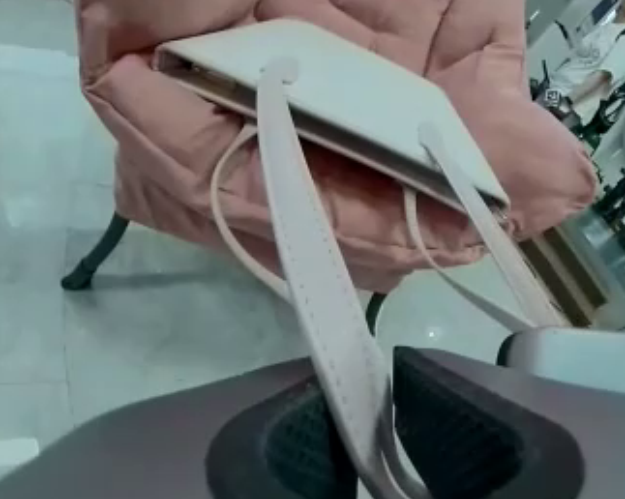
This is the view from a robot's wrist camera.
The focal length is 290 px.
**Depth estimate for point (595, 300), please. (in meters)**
1.479 m

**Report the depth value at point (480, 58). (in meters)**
0.431 m

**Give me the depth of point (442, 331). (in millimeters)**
868 mm

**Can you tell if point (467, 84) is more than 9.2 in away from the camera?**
Yep

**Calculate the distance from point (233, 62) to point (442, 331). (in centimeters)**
90.6 cm

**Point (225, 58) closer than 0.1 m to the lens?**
Nope

